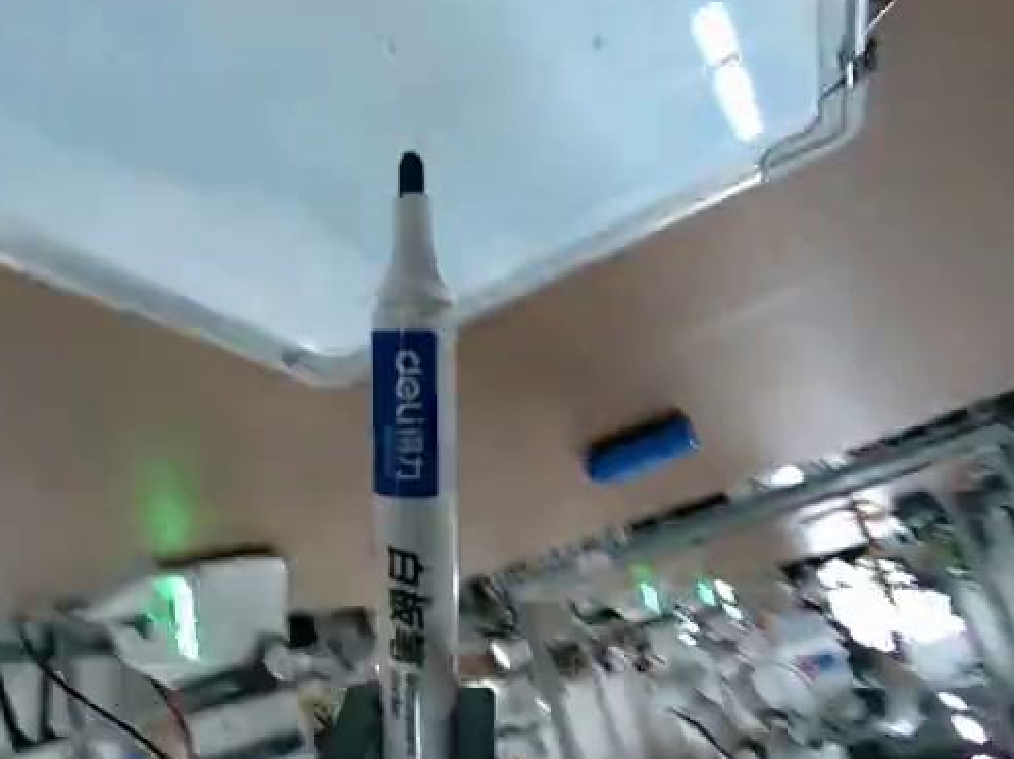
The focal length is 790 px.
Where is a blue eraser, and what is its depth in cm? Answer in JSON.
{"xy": [635, 449], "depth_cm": 75.8}
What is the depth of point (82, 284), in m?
0.30
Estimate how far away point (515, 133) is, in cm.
29.6
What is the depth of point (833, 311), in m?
0.60
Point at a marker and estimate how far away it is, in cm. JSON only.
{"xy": [413, 386], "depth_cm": 12.9}
